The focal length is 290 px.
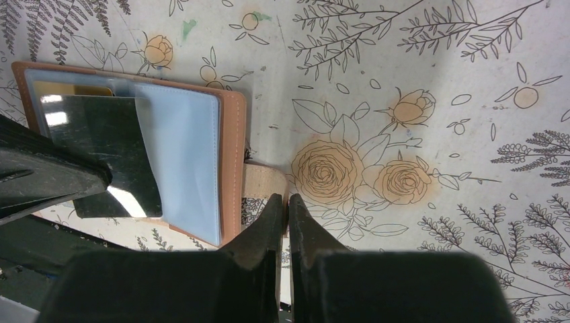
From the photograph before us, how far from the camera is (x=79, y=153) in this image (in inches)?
6.86

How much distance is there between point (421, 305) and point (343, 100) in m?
0.127

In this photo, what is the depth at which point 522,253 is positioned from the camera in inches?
6.00

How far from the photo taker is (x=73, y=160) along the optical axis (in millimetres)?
168

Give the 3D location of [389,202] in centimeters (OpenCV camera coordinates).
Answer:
(5.6, 2.1, 16.1)

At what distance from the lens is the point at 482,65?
12.7cm

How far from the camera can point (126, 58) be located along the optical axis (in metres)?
0.170

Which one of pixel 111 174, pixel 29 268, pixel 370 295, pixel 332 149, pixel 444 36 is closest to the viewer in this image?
pixel 370 295

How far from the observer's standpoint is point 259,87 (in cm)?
15.6

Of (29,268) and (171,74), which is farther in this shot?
(29,268)

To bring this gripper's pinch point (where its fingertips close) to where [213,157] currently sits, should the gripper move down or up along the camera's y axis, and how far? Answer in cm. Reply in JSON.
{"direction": "up", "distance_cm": 2.2}

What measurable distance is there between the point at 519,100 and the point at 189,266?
6.06 inches

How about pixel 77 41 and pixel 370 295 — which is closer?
pixel 370 295

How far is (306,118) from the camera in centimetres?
15.6

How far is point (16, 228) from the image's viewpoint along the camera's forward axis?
0.259 m

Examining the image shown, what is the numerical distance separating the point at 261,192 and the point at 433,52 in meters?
0.117

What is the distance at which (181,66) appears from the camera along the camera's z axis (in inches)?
6.41

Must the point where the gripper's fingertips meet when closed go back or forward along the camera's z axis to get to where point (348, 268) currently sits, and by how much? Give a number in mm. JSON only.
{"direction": "back", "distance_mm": 117}

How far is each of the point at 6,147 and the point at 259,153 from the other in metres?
0.128

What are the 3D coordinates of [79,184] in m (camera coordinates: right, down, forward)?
(-0.123, 0.012, 0.171)

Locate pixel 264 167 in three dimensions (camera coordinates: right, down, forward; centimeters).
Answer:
(-1.4, 0.1, 17.2)

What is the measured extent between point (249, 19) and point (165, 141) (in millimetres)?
83

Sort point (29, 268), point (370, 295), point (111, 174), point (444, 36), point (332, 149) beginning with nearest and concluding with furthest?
point (370, 295), point (444, 36), point (332, 149), point (111, 174), point (29, 268)

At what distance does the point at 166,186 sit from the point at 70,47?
0.339 feet

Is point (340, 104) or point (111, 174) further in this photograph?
point (111, 174)

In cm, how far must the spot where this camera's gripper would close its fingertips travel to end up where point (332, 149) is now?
3.8

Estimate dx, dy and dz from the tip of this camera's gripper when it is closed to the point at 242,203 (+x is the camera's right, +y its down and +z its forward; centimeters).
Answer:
(-2.8, 0.6, 3.6)
